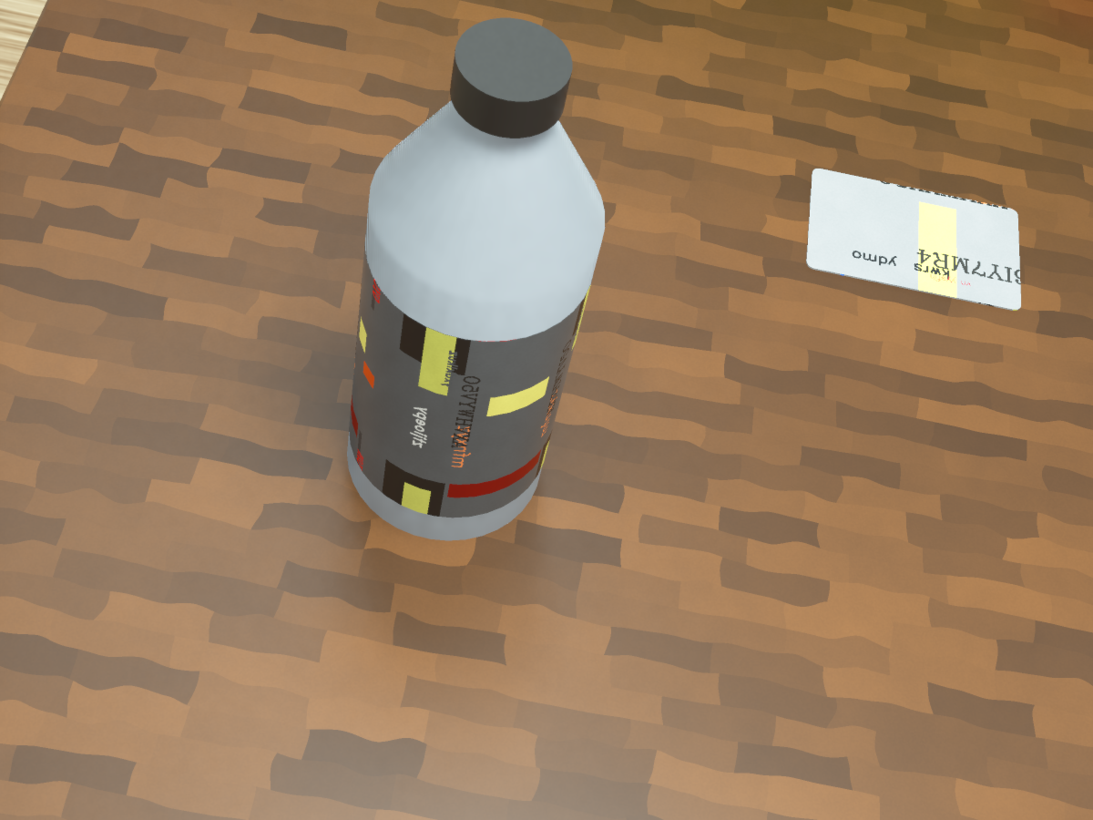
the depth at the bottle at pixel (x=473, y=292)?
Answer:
about 0.444 m
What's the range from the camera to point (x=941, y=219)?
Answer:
about 0.666 m
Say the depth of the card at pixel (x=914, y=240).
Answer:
about 0.658 m
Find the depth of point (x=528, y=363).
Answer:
about 0.475 m
